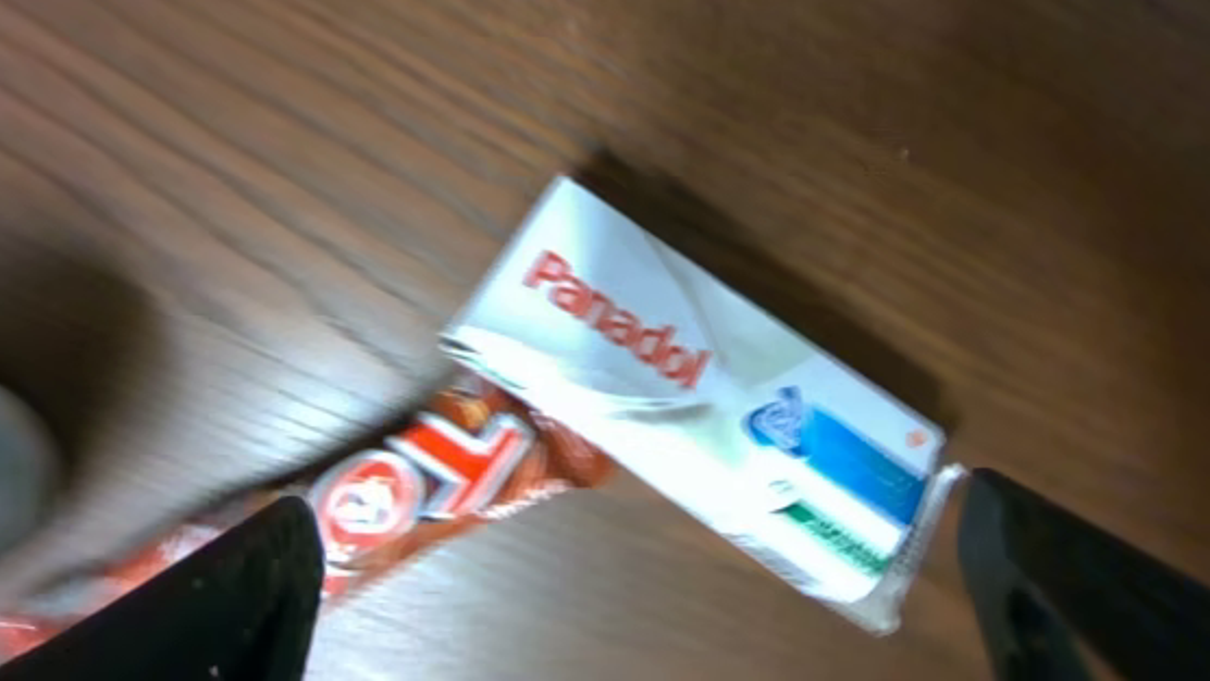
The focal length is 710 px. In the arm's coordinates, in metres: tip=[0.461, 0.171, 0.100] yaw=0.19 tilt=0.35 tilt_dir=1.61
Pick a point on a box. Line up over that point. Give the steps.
Box: at (599, 325)
Spot straight below the gripper: (604, 408)
Error right in the picture ≈ -0.001 m
Error up in the picture ≈ 0.020 m
Picture right, in the arm's axes = (cos(yaw), sin(yaw)) = (cos(0.19), sin(0.19)) = (0.982, 0.189)
Picture up, in the arm's axes = (-sin(yaw), cos(yaw)) = (-0.189, 0.982)
Move = error right * picture right + error up * picture up = -0.001 * (0.982, 0.189) + 0.020 * (-0.189, 0.982) = (-0.005, 0.019) m
New position = tip + move = (0.461, 0.171) + (-0.005, 0.019) = (0.456, 0.190) m
Length of the move = sqrt((-0.005)^2 + 0.019^2) = 0.01965 m
Lined up before moving (within 0.02 m)? 0.01965 < 0.02, so yes
